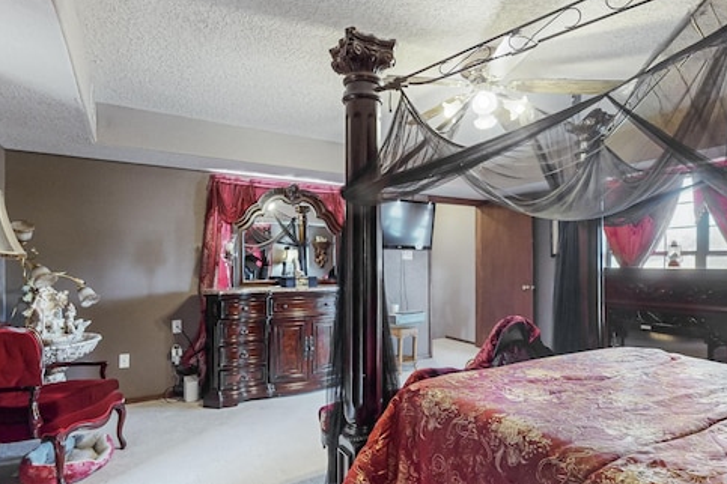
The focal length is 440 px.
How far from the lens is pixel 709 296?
368cm

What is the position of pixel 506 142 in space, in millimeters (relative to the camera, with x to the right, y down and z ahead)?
(533, -370, 1661)

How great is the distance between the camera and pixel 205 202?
4.37 metres

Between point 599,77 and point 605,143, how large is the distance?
129 centimetres

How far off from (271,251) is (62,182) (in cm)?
193

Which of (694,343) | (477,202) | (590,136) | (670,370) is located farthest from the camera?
(477,202)

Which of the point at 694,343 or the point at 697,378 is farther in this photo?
the point at 694,343

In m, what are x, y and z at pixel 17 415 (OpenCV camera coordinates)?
(-1.91, 0.96, 2.36)

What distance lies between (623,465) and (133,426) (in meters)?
3.44

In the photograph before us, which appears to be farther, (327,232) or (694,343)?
(327,232)

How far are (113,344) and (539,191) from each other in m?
3.72

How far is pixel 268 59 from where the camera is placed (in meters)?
2.71

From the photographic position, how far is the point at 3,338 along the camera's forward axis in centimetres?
245

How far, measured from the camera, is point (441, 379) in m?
1.97

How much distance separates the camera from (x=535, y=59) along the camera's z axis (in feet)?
8.81

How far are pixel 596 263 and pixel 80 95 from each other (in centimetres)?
357

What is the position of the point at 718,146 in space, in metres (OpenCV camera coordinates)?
(1.03, -0.27, 1.29)

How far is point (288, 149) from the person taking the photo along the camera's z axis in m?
4.23

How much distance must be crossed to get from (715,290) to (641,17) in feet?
8.56

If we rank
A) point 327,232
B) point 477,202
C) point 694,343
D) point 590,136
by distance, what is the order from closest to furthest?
point 590,136 → point 694,343 → point 327,232 → point 477,202

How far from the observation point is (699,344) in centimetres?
376

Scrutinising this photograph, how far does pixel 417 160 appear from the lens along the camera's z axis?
1955 mm

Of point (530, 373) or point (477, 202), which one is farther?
point (477, 202)
